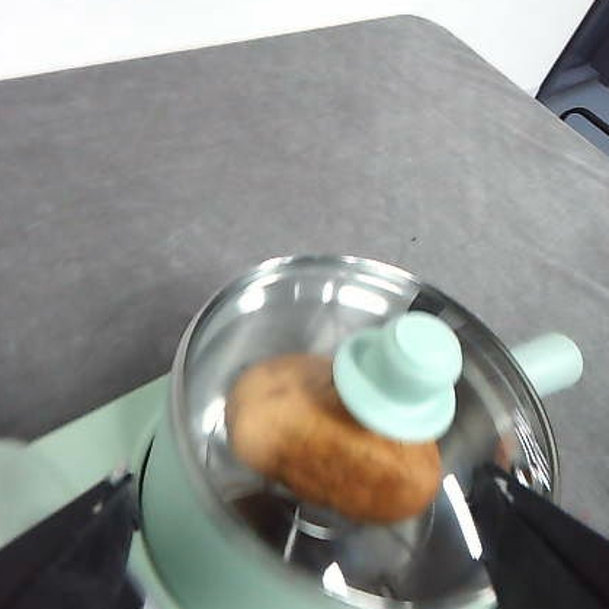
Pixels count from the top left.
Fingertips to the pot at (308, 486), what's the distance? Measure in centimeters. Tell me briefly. It's 12.5cm.
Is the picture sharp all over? No, the lower part, including the gripper and the lid area, looks blurry.
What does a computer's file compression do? It makes files take up less storage space by encoding their data more efficiently.
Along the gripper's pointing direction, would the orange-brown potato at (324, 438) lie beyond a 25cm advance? No
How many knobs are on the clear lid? Just one.
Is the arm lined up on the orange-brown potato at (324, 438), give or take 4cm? No
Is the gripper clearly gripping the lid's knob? No, the dark gripper fingers are apart at the bottom corners, and the knob is not held between them.
